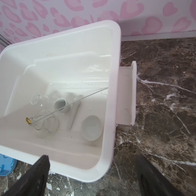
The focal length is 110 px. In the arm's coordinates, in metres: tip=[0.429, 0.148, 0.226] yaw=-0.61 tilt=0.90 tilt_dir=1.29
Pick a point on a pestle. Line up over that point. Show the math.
Pestle: at (73, 117)
Going straight down, the gripper lands at: (102, 156)
Offset right in the image ≈ -0.138 m
Offset up in the image ≈ 0.087 m
Image right, in the arm's axes = (cos(yaw), sin(yaw)) = (cos(-0.61), sin(-0.61)) = (0.820, -0.573)
Image up, in the arm's axes = (-sin(yaw), cos(yaw)) = (0.573, 0.820)
Move = offset right · image right + offset up · image up = -0.138 · (0.820, -0.573) + 0.087 · (0.573, 0.820) = (-0.063, 0.150) m
Target = tip + move = (0.429, 0.148) + (-0.063, 0.150) = (0.366, 0.298) m
Length of the move = √((-0.063)² + 0.150²) = 0.163 m
Already lined up (within 0.02 m)? 0.163 ≥ 0.02, so no
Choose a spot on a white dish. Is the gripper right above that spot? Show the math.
White dish: at (91, 127)
Going straight down, the gripper lands at: (102, 156)
Offset right in the image ≈ -0.070 m
Offset up in the image ≈ 0.051 m
Image right, in the arm's axes = (cos(yaw), sin(yaw)) = (cos(-0.61), sin(-0.61)) = (0.820, -0.573)
Image up, in the arm's axes = (-sin(yaw), cos(yaw)) = (0.573, 0.820)
Move = offset right · image right + offset up · image up = -0.070 · (0.820, -0.573) + 0.051 · (0.573, 0.820) = (-0.028, 0.082) m
Target = tip + move = (0.429, 0.148) + (-0.028, 0.082) = (0.401, 0.230) m
Length of the move = √((-0.028)² + 0.082²) = 0.087 m
Lined up (within 0.02 m)? 0.087 ≥ 0.02, so no
